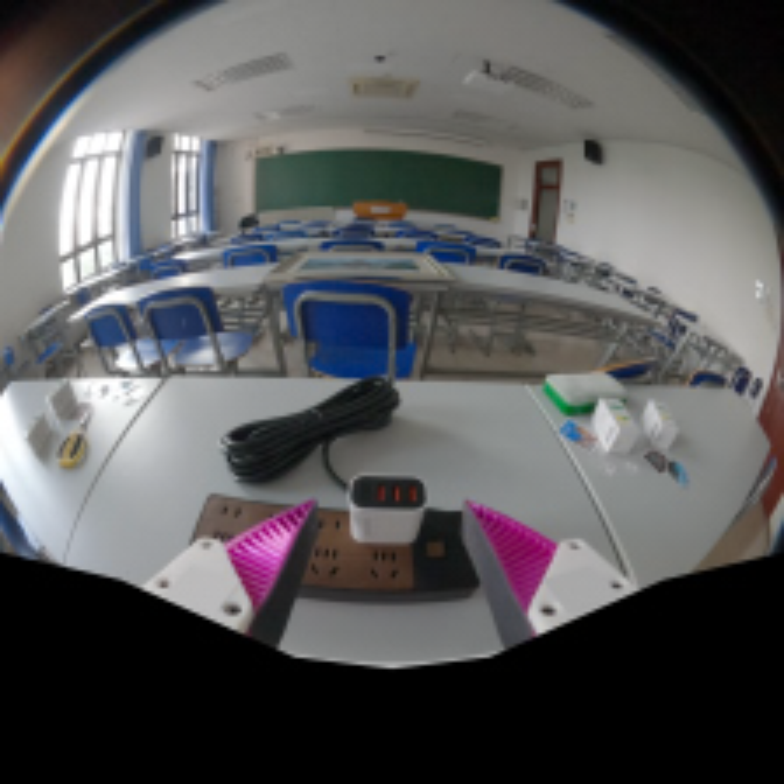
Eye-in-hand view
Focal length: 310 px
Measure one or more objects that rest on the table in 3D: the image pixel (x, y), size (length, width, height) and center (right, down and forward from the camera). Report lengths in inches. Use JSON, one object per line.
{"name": "coiled black cable", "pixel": [260, 449], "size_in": [7.6, 2.8, 1.9], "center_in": [-3.1, 1.8, 12.2]}

